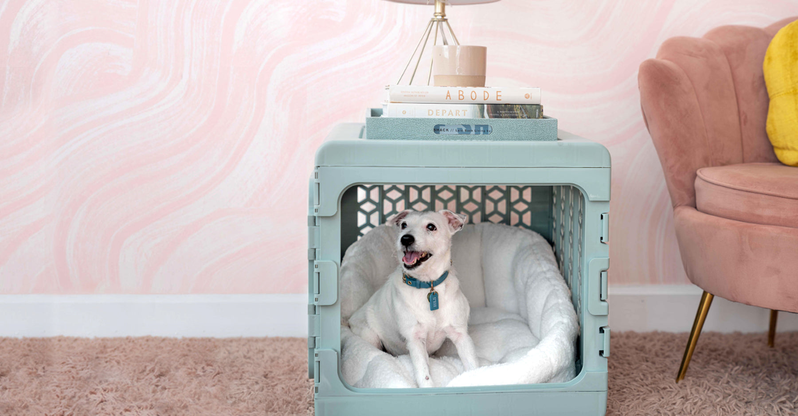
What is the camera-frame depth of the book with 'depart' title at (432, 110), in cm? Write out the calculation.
Opposite edges: (383, 109), (479, 111)
Physical span parallel to the image plane ≈ 17.4 cm
Apparent span = sqrt((479 - 383)^2 + (111 - 109)^2) = 96 px
Focal length ≈ 600 px
Distance = focal length * physical span / apparent span = 600 * 17.4 / 96 = 108.8 cm
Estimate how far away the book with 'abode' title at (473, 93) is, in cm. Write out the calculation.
Opposite edges: (388, 93), (541, 96)
Physical span parallel to the image plane ≈ 28.0 cm
Apparent span = sqrt((541 - 388)^2 + (96 - 93)^2) = 153 px
Distance = focal length * physical span / apparent span = 600 * 28.0 / 153 = 109.8 cm
